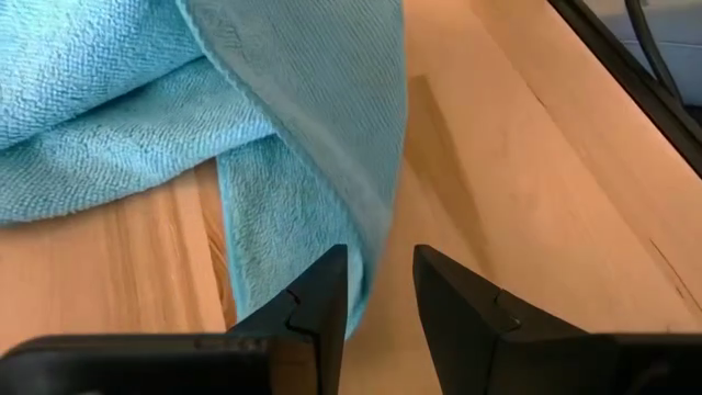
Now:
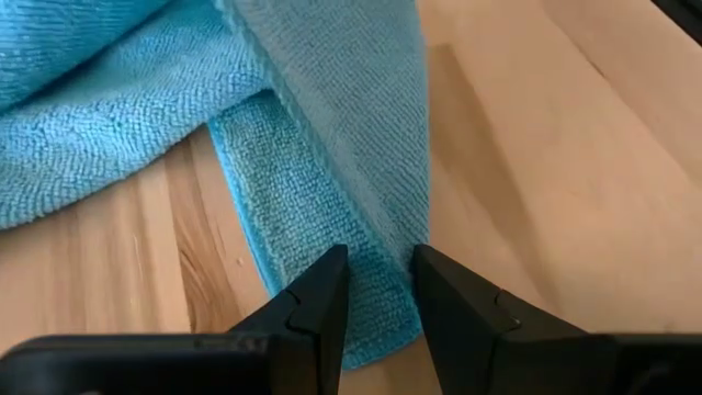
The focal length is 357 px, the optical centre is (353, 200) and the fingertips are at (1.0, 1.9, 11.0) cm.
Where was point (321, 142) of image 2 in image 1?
[322, 170]
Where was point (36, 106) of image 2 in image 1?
[84, 124]
